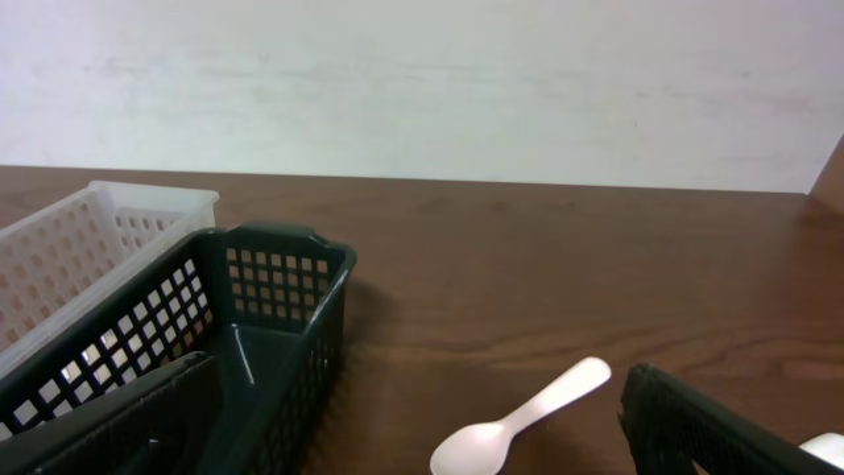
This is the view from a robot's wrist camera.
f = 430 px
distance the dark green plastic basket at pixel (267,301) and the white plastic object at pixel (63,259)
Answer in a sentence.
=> The segment joining the dark green plastic basket at pixel (267,301) and the white plastic object at pixel (63,259) has a length of 0.170 metres.
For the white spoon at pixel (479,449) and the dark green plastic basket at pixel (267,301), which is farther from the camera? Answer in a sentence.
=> Ranking the white spoon at pixel (479,449) and the dark green plastic basket at pixel (267,301) by depth, the farther comes out as the dark green plastic basket.
